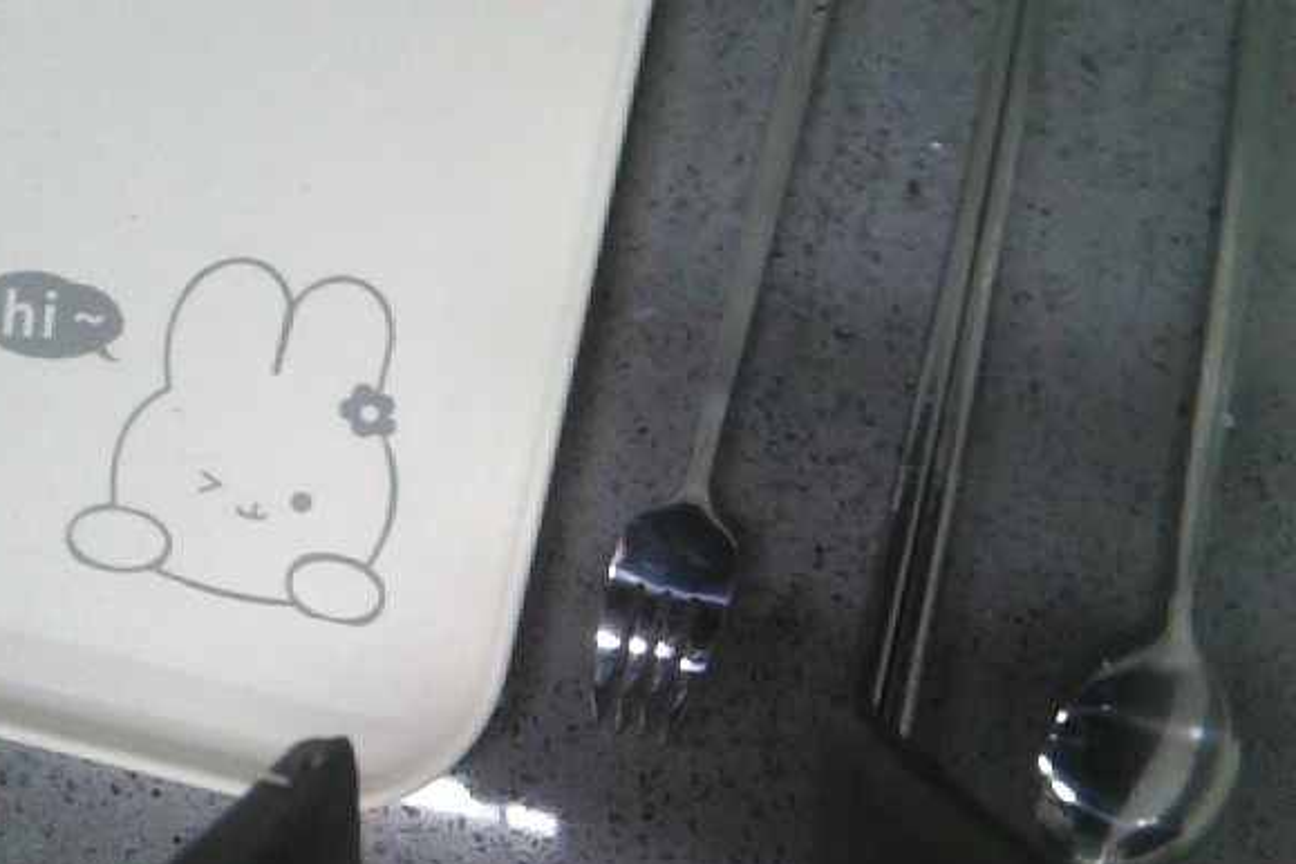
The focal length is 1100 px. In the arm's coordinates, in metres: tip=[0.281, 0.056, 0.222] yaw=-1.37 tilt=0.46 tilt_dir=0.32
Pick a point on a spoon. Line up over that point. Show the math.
Spoon: pixel (1140, 759)
Going straight down, the gripper lands at: (630, 718)
Offset right in the image ≈ 0.101 m
Offset up in the image ≈ -0.010 m
Image right, in the arm's axes = (cos(yaw), sin(yaw)) = (cos(-1.37), sin(-1.37)) = (0.199, -0.980)
Image up, in the arm's axes = (-sin(yaw), cos(yaw)) = (0.980, 0.199)
Move = offset right × image right + offset up × image up = 0.101 × (0.199, -0.980) + (-0.010) × (0.980, 0.199) = (0.010, -0.101) m
Target = tip + move = (0.281, 0.056) + (0.010, -0.101) = (0.291, -0.045) m
Length of the move = √(0.010² + (-0.101)²) = 0.101 m
Already lined up (within 0.02 m)? 0.101 ≥ 0.02, so no
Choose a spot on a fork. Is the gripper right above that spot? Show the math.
Fork: pixel (677, 558)
Going straight down, the gripper lands at: (630, 718)
Offset right in the image ≈ 0.011 m
Offset up in the image ≈ 0.032 m
Image right, in the arm's axes = (cos(yaw), sin(yaw)) = (cos(-1.37), sin(-1.37)) = (0.199, -0.980)
Image up, in the arm's axes = (-sin(yaw), cos(yaw)) = (0.980, 0.199)
Move = offset right × image right + offset up × image up = 0.011 × (0.199, -0.980) + 0.032 × (0.980, 0.199) = (0.034, -0.004) m
Target = tip + move = (0.281, 0.056) + (0.034, -0.004) = (0.315, 0.052) m
Length of the move = √(0.034² + (-0.004)²) = 0.034 m
Lined up (within 0.02 m)? 0.034 ≥ 0.02, so no
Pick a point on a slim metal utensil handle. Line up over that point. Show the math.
Slim metal utensil handle: pixel (766, 166)
Going straight down, the gripper lands at: (630, 718)
Offset right in the image ≈ 0.033 m
Offset up in the image ≈ 0.115 m
Image right, in the arm's axes = (cos(yaw), sin(yaw)) = (cos(-1.37), sin(-1.37)) = (0.199, -0.980)
Image up, in the arm's axes = (-sin(yaw), cos(yaw)) = (0.980, 0.199)
Move = offset right × image right + offset up × image up = 0.033 × (0.199, -0.980) + 0.115 × (0.980, 0.199) = (0.119, -0.009) m
Target = tip + move = (0.281, 0.056) + (0.119, -0.009) = (0.400, 0.047) m
Length of the move = √(0.119² + (-0.009)²) = 0.119 m
Already lined up (within 0.02 m)? 0.119 ≥ 0.02, so no
